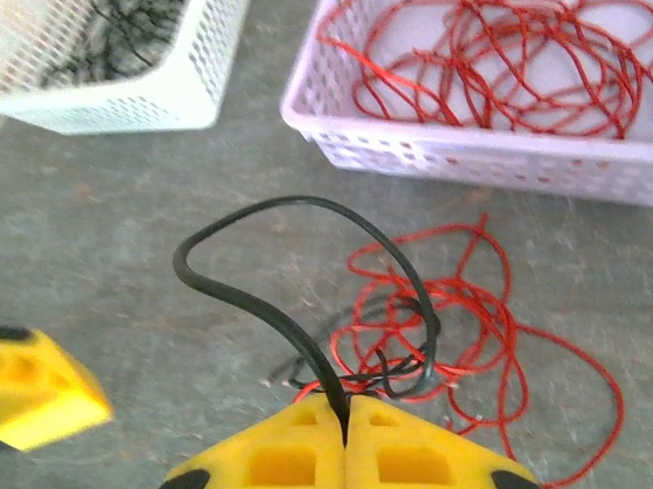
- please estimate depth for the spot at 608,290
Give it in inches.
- Its depth is about 11.0 inches.
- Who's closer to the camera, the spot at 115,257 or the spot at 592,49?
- The spot at 592,49 is nearer.
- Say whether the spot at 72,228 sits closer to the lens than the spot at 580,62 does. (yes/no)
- no
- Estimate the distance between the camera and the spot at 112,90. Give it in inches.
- It's 13.1 inches away.
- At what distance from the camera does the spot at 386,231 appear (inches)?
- Depth: 13.5 inches.
